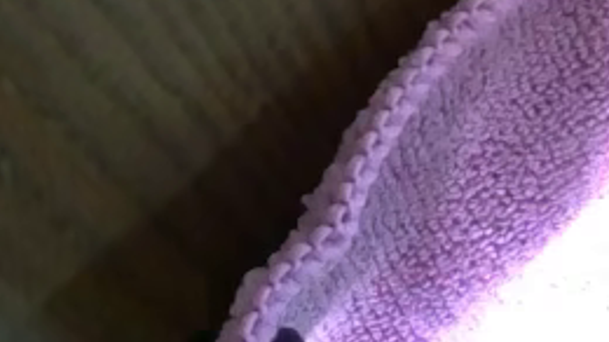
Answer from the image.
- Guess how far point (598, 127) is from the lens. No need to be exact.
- 11cm
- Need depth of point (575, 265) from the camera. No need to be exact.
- 13cm
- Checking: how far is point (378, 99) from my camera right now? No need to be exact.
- 9cm
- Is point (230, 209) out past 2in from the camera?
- Yes
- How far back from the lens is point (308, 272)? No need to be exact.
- 9cm
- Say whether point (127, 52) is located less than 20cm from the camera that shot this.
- Yes
